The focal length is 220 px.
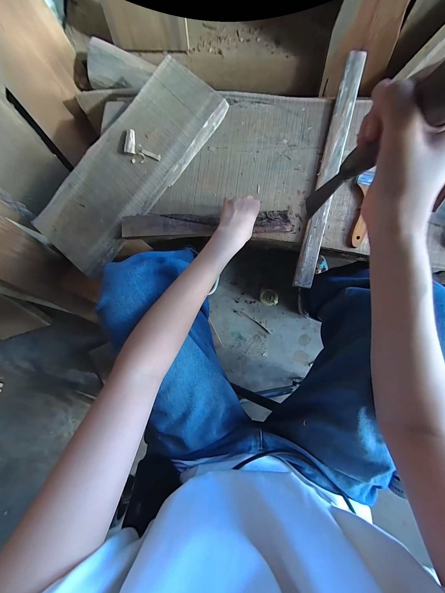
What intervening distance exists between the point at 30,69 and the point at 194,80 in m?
0.466

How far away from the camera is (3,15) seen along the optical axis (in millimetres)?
497

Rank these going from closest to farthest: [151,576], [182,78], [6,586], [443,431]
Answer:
[6,586] → [151,576] → [443,431] → [182,78]

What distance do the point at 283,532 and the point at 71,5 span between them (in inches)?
47.86

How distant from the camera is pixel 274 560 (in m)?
0.187

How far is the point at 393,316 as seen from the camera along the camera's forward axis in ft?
0.717

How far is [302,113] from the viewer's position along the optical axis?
0.463m

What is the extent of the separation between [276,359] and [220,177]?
624 millimetres

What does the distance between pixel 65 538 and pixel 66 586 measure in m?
0.024

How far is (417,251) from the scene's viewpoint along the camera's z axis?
7.28 inches

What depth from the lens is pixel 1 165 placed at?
51.8 cm

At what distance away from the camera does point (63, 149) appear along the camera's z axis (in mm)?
680

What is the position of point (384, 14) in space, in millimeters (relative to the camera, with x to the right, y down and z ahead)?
(351, -611, 467)

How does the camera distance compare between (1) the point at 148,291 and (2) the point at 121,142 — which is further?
(2) the point at 121,142

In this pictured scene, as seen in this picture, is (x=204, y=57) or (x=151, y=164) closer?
(x=151, y=164)

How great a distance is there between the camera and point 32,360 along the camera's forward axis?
0.911 metres

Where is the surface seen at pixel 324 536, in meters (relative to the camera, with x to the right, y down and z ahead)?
(0.097, 0.229, 0.206)

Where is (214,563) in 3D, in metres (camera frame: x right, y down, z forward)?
(-0.007, 0.222, 0.180)

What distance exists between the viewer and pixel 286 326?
801 millimetres

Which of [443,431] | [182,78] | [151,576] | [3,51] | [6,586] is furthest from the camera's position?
[3,51]

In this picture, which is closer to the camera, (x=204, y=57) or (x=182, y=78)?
(x=182, y=78)

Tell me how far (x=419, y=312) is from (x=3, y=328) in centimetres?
123.7

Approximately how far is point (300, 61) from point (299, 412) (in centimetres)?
85.8
